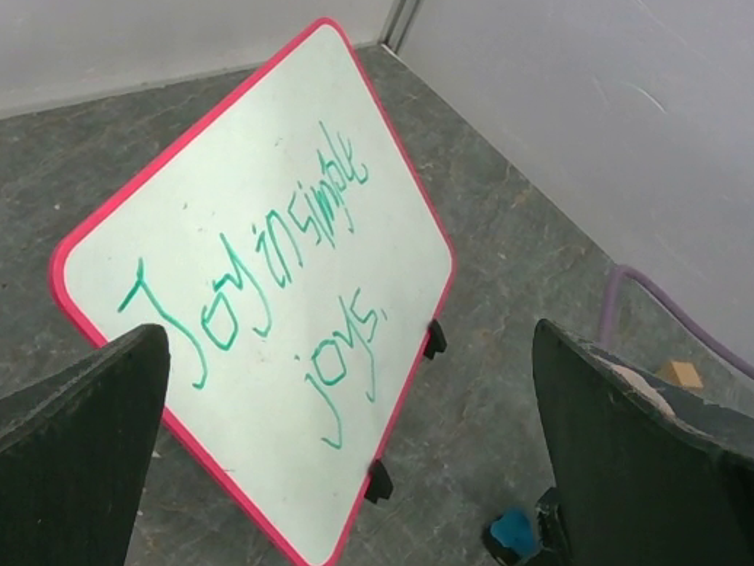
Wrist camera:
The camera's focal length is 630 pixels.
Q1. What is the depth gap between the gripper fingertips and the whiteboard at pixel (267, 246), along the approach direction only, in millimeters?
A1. 194 mm

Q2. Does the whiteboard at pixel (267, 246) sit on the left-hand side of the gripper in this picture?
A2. Yes

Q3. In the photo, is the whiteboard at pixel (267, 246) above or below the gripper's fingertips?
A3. Above

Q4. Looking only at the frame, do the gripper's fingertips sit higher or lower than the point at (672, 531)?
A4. Higher

